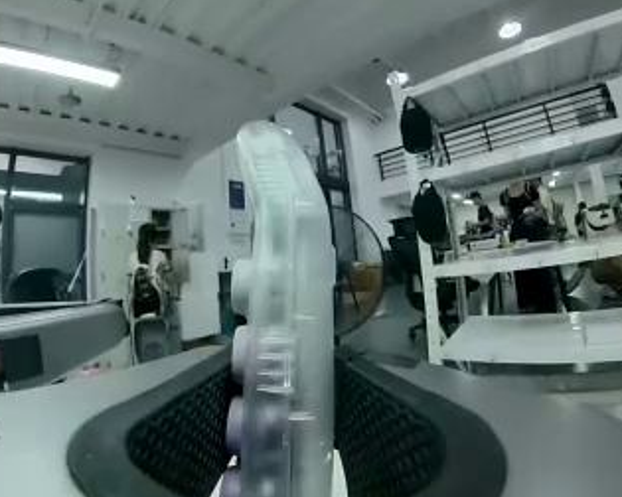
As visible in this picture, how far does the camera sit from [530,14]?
3.474m

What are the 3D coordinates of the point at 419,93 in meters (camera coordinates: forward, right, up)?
(1.244, 0.523, 0.712)

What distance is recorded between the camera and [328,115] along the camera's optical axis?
6820 mm

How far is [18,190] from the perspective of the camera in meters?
2.422

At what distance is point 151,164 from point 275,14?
2.574m

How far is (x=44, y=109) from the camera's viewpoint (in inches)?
89.57

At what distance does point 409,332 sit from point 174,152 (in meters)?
3.551

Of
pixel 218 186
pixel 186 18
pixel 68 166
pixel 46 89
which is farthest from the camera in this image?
pixel 218 186

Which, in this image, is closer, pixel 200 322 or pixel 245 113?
pixel 245 113

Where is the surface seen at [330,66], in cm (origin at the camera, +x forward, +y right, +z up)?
(210.4, 17.6, 145.1)

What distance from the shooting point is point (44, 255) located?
2.643 meters

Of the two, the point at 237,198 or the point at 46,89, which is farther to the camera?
the point at 237,198

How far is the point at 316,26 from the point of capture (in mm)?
1920

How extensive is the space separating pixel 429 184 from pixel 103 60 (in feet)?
8.681

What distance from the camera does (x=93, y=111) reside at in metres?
2.557

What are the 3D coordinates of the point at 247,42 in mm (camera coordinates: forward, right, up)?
(2002, -496, 1647)

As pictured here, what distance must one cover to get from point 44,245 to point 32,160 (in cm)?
101.5

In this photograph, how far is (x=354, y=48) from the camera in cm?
195.1

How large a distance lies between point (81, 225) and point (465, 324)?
152.64 inches

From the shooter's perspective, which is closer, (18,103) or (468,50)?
(18,103)

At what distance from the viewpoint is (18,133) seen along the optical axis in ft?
7.255

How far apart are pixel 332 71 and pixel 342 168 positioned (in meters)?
4.932

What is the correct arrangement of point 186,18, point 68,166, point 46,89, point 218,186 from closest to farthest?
point 186,18 < point 46,89 < point 68,166 < point 218,186
